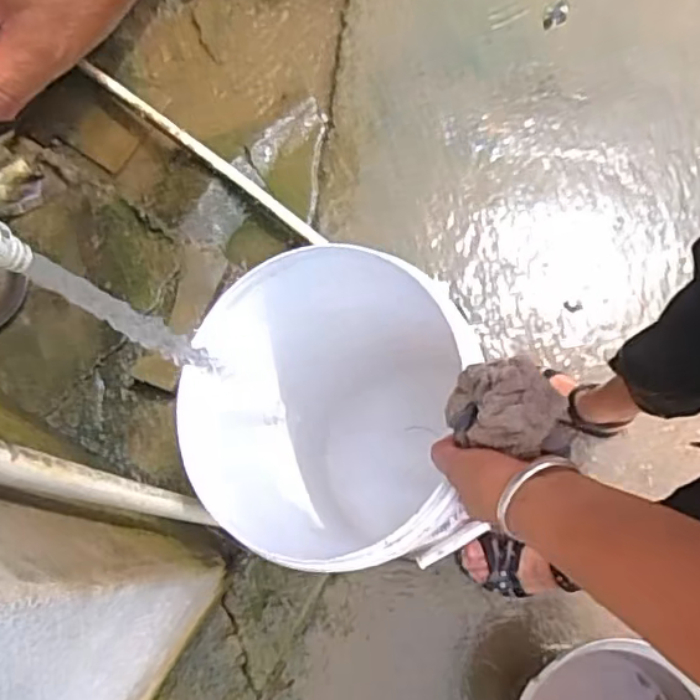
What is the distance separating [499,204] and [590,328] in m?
0.274

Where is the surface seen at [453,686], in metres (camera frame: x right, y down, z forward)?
(0.168, 0.551, 1.118)

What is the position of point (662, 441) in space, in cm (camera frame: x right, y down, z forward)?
(52.5, 15.7, 121.4)

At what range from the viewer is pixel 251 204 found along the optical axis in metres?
1.239

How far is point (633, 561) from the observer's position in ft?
1.200

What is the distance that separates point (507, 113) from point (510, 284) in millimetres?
320

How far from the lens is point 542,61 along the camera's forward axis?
1385 mm

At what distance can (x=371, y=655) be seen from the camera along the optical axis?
1115mm

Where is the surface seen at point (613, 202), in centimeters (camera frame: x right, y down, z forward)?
(46.8, -25.9, 131.7)

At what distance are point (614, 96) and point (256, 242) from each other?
709 millimetres

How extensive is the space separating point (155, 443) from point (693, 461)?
89.3cm

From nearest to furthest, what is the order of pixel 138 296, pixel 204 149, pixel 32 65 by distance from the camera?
pixel 32 65 → pixel 138 296 → pixel 204 149

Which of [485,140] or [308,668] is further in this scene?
[485,140]

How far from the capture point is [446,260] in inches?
50.62

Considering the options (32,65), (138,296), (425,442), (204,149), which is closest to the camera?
(32,65)

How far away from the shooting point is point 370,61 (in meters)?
1.345

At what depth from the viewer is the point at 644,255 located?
4.250 feet

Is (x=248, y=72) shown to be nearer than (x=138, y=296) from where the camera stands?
No

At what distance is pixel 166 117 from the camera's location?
1276 millimetres

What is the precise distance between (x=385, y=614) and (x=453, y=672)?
143 millimetres

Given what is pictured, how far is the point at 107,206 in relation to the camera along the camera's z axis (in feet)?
3.582

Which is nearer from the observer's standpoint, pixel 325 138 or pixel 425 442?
pixel 425 442

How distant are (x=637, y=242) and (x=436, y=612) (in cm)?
73.8
